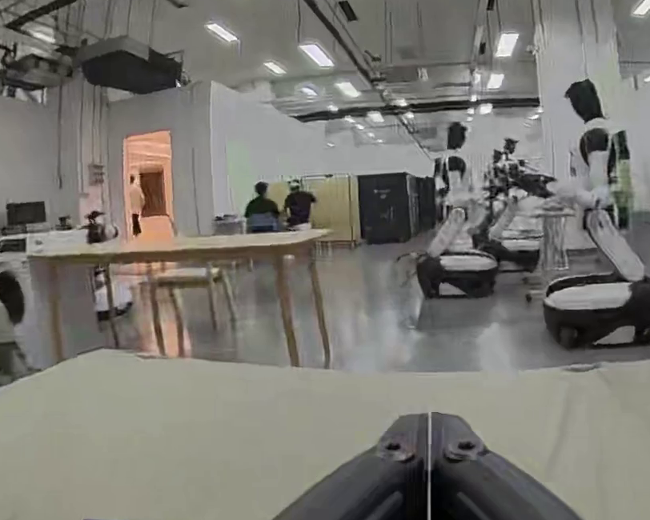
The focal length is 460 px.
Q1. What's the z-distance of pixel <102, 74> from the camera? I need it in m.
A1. 6.4

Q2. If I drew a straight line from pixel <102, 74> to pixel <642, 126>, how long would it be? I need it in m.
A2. 7.3

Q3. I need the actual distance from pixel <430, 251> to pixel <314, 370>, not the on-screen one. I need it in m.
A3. 2.9

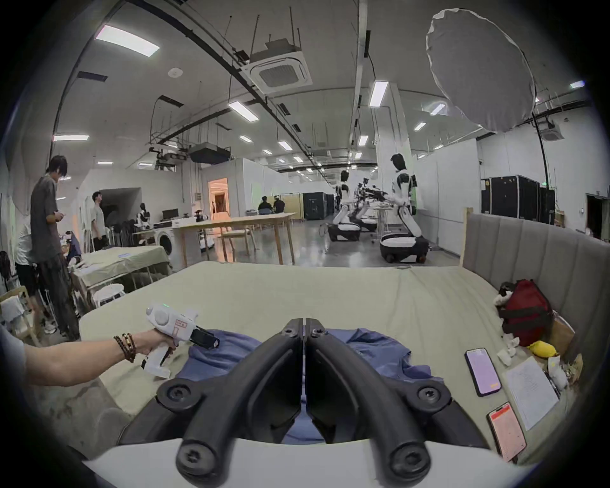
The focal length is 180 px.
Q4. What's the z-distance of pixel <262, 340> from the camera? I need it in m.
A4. 0.5

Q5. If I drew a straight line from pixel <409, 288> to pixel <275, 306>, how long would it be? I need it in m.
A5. 0.6

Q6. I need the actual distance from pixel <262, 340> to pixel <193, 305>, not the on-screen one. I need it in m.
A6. 0.4

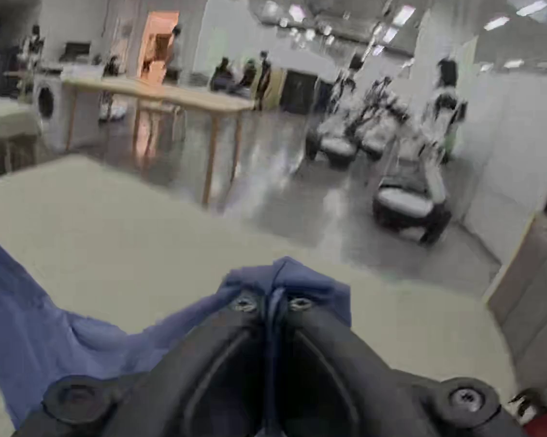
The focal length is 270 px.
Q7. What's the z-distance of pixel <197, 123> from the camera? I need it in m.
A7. 4.5

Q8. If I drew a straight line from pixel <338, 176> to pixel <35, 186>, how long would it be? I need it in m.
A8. 3.2

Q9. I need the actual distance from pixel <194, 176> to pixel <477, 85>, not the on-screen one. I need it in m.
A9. 3.6

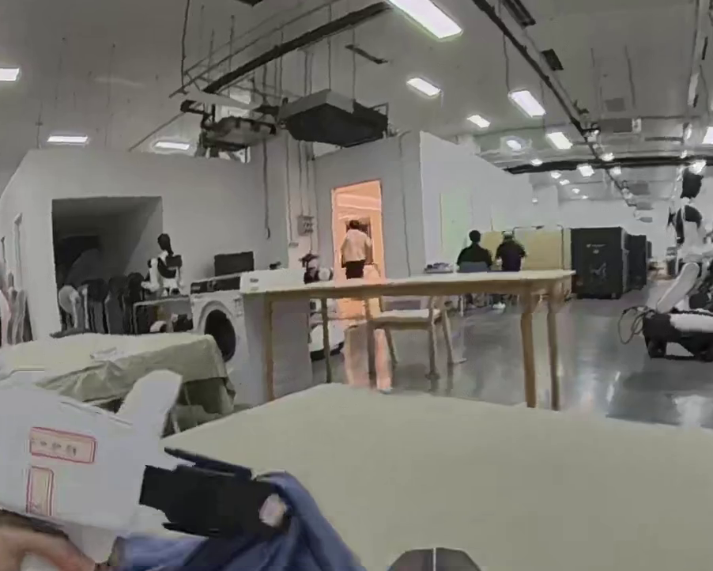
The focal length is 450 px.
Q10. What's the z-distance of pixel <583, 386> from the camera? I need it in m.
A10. 2.7

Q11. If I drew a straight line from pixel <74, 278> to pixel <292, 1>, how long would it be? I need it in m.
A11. 5.3

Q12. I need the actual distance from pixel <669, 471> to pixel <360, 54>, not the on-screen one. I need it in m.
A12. 9.1

